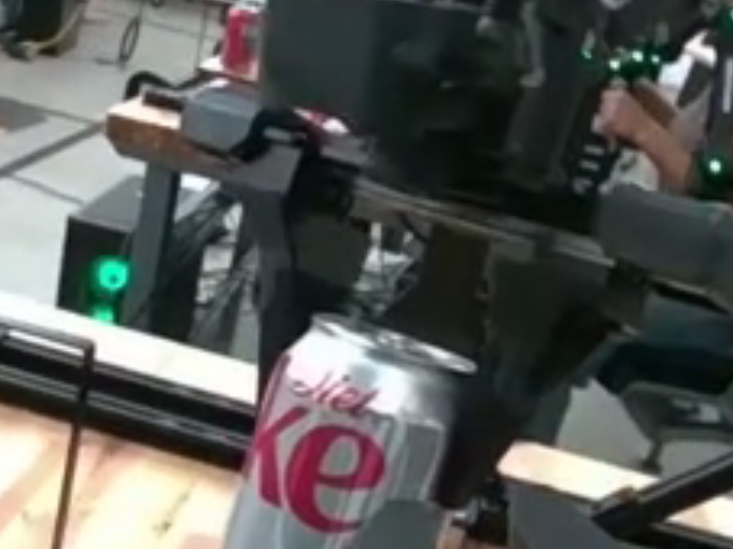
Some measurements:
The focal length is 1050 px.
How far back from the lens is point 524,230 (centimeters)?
29.1 cm
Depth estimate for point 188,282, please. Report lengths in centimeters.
235.7 cm
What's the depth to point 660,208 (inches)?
10.5 in
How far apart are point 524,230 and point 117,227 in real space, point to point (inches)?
81.1 in
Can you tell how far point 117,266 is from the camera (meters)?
2.240 m
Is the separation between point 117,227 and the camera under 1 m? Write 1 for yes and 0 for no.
0
